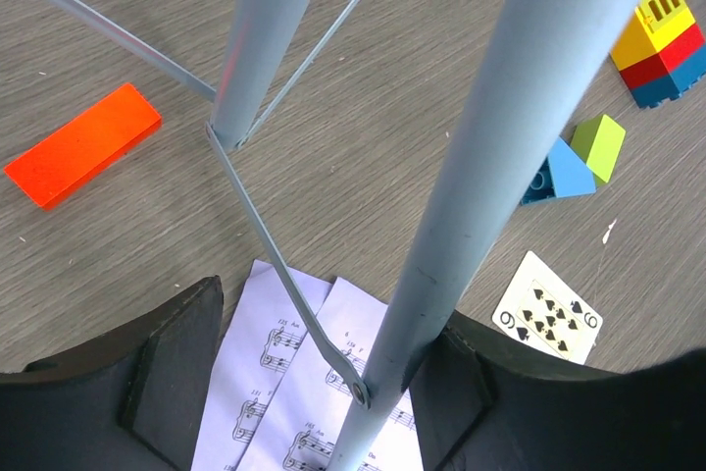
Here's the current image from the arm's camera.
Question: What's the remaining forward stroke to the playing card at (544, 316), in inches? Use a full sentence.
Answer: Along where the gripper points, the separation between its tips and the playing card at (544, 316) is 3 inches.

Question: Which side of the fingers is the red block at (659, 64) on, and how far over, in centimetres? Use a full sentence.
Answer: In the left-right direction, the red block at (659, 64) is displaced from the claw by 28 centimetres right.

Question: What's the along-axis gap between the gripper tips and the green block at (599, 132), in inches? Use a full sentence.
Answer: Ignoring sideways offset, the green block at (599, 132) is ahead of the fingertips along the gripper's axis by 7 inches.

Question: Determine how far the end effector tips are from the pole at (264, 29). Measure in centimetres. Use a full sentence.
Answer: From the end effector fingertips to the pole at (264, 29) it is 9 centimetres.

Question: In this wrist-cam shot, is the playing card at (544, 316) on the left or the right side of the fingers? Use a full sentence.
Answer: The lateral correction needed for the playing card at (544, 316) is to the right.

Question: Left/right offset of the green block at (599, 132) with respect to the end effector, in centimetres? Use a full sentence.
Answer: To be in line with the green block at (599, 132), the fingertips should slide 22 centimetres right.

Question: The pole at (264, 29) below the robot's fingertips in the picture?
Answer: No.

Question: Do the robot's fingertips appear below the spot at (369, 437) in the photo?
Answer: No.

